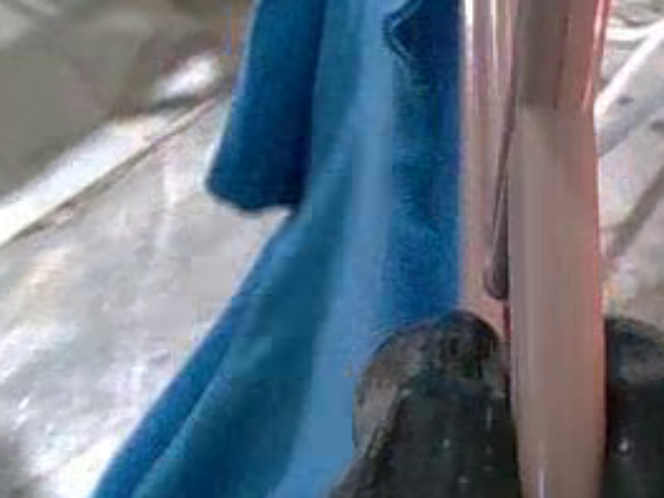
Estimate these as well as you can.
Q1. What depth does the camera see pixel column 526, row 159 at?
A1. 7.6 cm

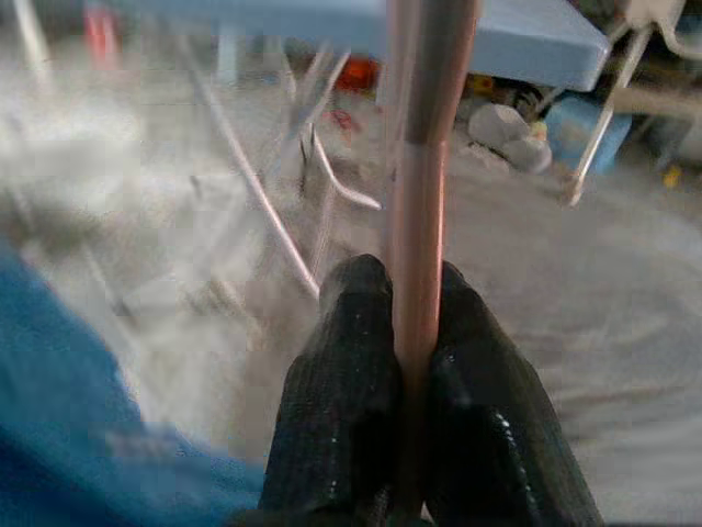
Q2. What depth does the camera see pixel column 554, row 38 at?
A2. 43.8 cm

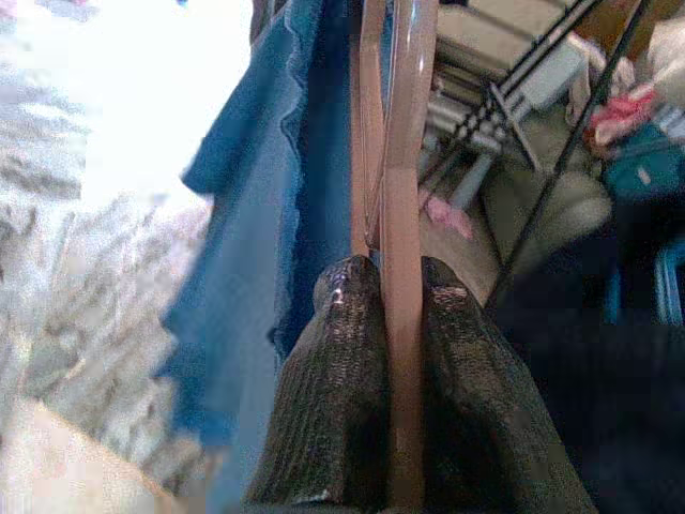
Q3. What depth does the camera see pixel column 81, row 276 at?
A3. 92.2 cm

